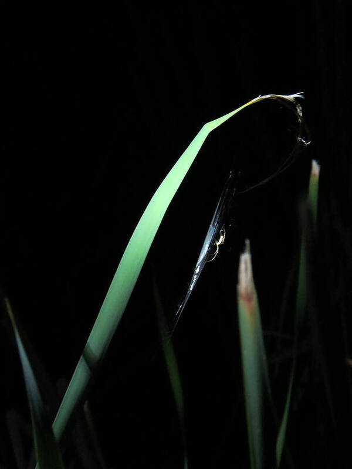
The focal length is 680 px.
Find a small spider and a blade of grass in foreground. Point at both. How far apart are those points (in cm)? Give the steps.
Small spider: at (218, 244), depth ≈ 40.7 cm
Blade of grass in foreground: at (135, 267), depth ≈ 32.1 cm
Offset in the image plane ≈ 4.6 cm
Depth offset = 40.7 - 32.1 = 8.6 cm
Distance = sqrt(offset in the image plane^2 + depth offset^2) = sqrt(4.6^2 + 8.6^2) = 9.8 cm
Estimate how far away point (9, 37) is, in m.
0.49
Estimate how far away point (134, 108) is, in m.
0.53
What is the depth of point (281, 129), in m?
0.55
